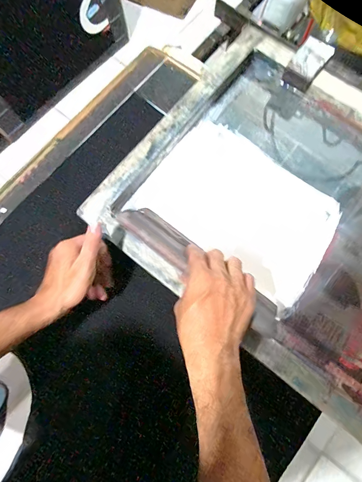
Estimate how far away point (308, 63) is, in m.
0.516
